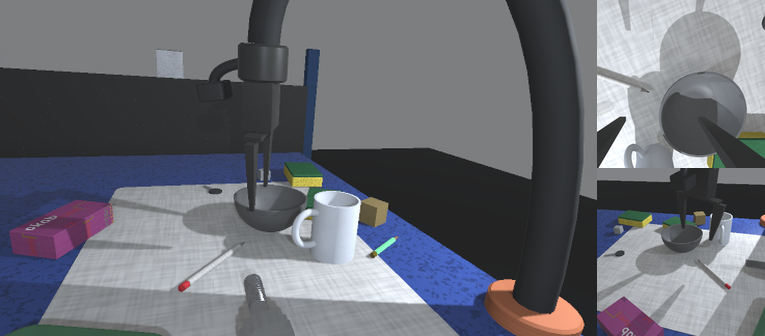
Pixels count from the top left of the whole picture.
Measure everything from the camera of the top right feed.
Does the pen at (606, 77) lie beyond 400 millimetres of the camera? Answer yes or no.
no
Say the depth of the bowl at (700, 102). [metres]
0.221 metres
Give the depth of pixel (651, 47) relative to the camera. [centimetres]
19.3 centimetres
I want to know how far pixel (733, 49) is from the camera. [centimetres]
22.4 centimetres
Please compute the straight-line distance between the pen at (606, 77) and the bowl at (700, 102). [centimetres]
16.0 centimetres
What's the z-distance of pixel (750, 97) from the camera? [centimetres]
24.5 centimetres
